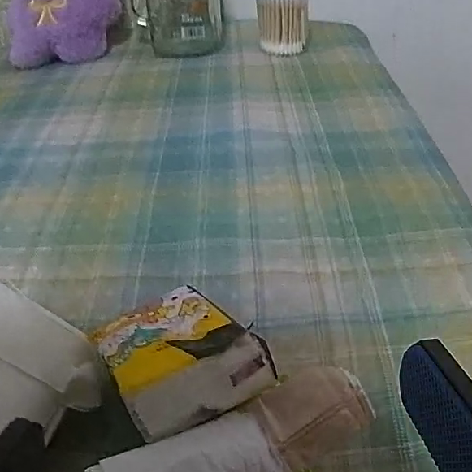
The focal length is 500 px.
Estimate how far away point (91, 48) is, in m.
0.541
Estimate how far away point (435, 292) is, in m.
0.234
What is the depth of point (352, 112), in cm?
39.6
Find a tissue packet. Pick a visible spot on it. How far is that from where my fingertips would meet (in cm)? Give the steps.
Where the fingertips would meet: at (196, 339), depth ≈ 12.9 cm
Tissue packet: at (180, 361), depth ≈ 15.3 cm
Forward = object depth − fingertip depth = 15.3 − 12.9 = 2.4 cm
Right of the fingertips ≈ -0.5 cm
Down from the fingertips ≈ 1.4 cm
Total distance = √(forward² + right² + down²) = √(2.4² + (-0.5)² + 1.4²) = 2.8 cm
